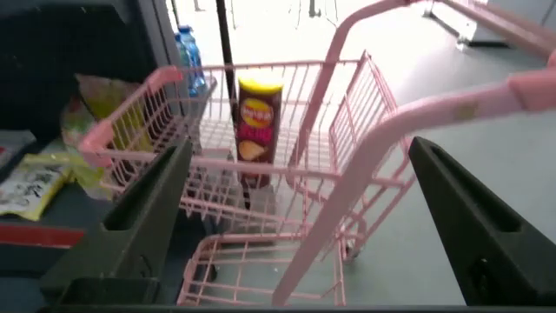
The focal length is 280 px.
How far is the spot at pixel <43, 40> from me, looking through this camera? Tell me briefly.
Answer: 0.597 m.
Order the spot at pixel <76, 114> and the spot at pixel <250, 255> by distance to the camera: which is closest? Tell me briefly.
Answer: The nearer one is the spot at pixel <76, 114>.
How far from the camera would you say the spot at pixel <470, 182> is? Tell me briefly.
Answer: That's 0.092 m.
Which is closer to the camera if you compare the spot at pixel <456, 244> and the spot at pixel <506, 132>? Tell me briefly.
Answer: the spot at pixel <456, 244>
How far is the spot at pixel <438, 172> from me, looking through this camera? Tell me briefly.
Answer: Roughly 0.100 m from the viewpoint.
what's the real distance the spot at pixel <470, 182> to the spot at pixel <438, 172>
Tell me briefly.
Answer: 0.010 m
